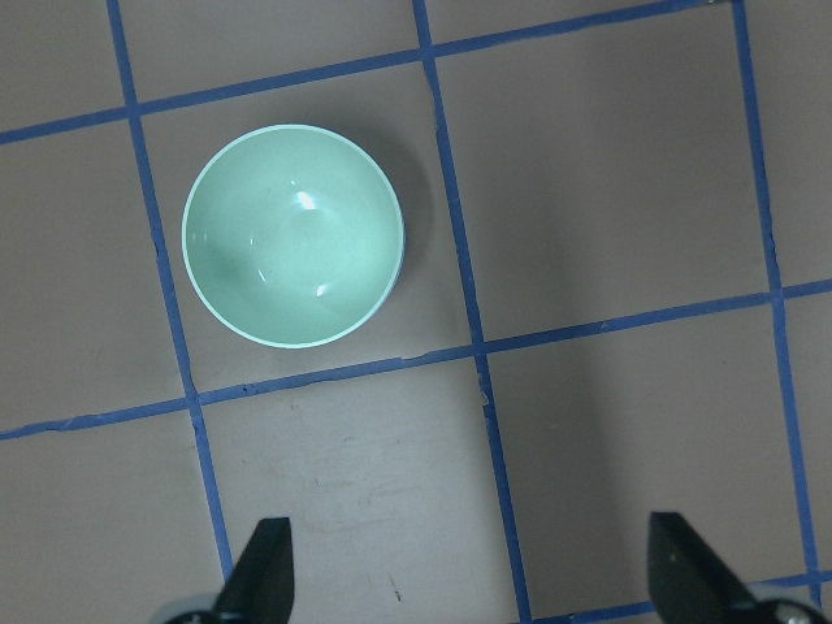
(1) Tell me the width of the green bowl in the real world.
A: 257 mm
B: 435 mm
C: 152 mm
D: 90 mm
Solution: C
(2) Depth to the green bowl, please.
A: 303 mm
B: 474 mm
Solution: B
